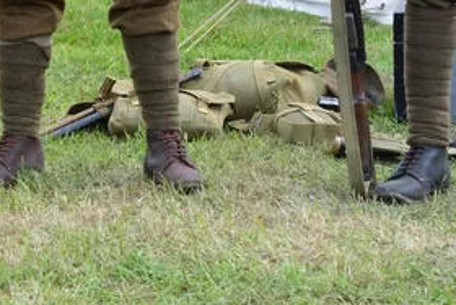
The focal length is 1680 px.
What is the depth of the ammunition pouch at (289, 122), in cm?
538.3
